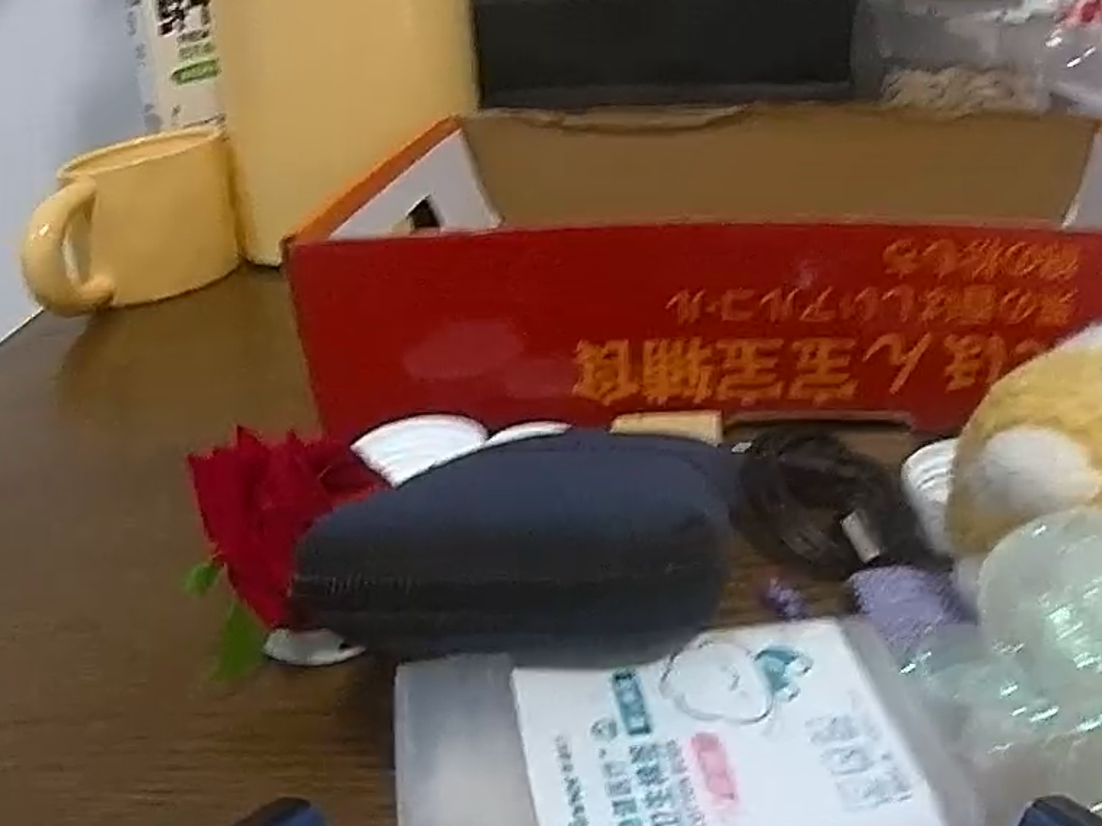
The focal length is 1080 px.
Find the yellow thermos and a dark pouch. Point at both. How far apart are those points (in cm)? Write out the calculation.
Yellow thermos: pixel (333, 9), depth ≈ 46.1 cm
Dark pouch: pixel (508, 559), depth ≈ 16.6 cm
Offset across the image ≈ 29.5 cm
Depth offset = 46.1 - 16.6 = 29.5 cm
Total distance = sqrt(offset across the image^2 + depth offset^2) = sqrt(29.5^2 + 29.5^2) = 41.7 cm
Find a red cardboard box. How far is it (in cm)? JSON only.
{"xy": [794, 327], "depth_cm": 31.3}
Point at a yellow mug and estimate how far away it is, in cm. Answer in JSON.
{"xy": [130, 227], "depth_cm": 48.3}
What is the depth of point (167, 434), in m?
0.367
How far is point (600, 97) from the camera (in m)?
0.624
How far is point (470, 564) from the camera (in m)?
0.165
